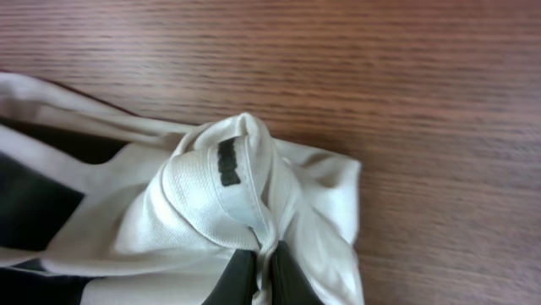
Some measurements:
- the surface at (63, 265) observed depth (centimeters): 14.2
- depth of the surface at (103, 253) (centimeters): 13.9
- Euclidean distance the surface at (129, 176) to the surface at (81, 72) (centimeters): 5.5
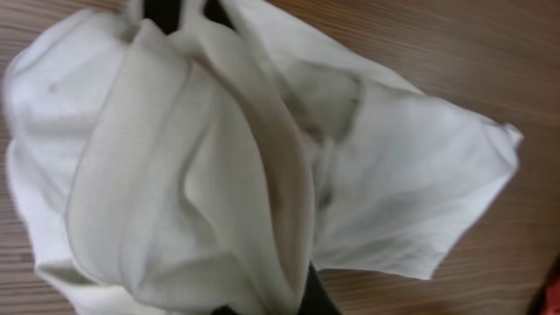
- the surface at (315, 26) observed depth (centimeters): 17.9
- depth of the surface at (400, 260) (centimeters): 28.5
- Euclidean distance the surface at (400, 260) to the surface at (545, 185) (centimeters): 21.3
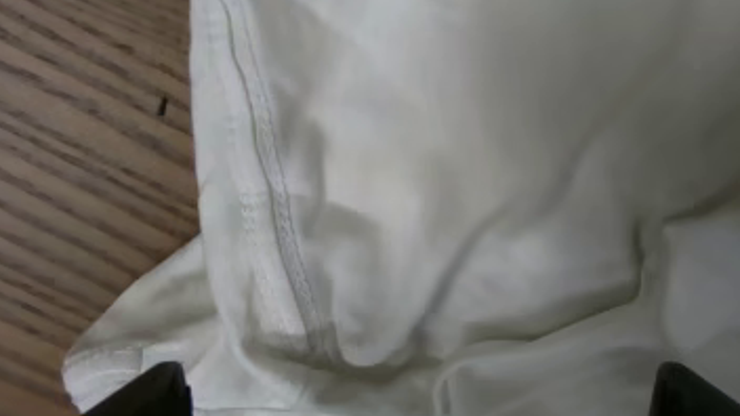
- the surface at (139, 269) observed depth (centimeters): 17.4
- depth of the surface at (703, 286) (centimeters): 15.5
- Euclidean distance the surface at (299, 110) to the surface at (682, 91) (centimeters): 8.4
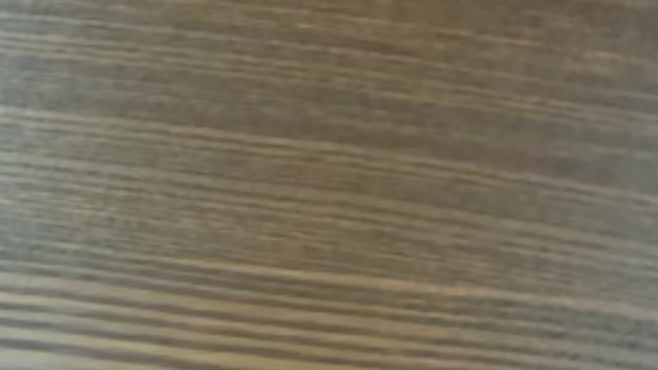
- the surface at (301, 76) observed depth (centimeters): 21.6
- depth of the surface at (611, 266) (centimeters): 22.2
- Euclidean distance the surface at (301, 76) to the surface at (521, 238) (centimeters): 7.2
